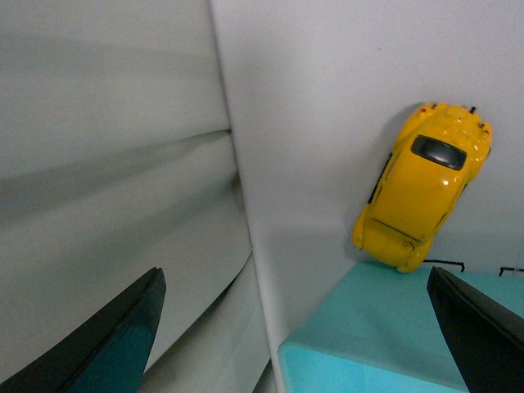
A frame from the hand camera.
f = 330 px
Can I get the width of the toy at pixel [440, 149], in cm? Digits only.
4.1

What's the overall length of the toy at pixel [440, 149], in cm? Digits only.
9.8

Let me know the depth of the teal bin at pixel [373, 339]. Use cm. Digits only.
15.2

